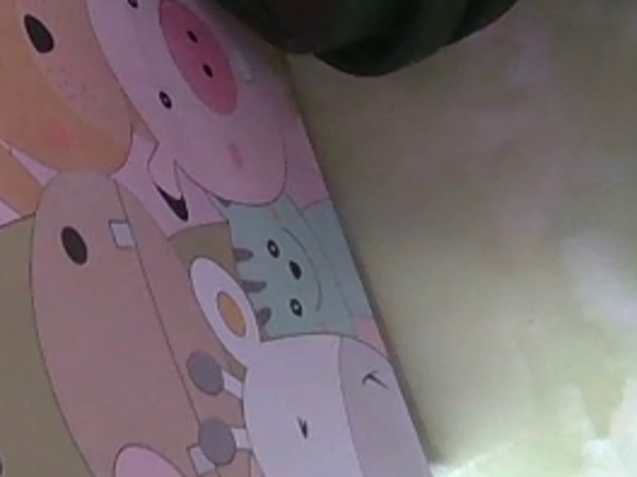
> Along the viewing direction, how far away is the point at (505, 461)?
Estimated at 20.7 cm.
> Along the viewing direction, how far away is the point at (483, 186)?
Estimated at 20.9 cm.
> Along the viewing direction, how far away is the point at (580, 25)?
Estimated at 19.9 cm.
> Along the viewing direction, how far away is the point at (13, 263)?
Estimated at 14.7 cm.
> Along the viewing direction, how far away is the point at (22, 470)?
Estimated at 12.9 cm.
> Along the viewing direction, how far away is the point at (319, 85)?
Estimated at 22.9 cm.
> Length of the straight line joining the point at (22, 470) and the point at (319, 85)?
They're about 12.9 cm apart.
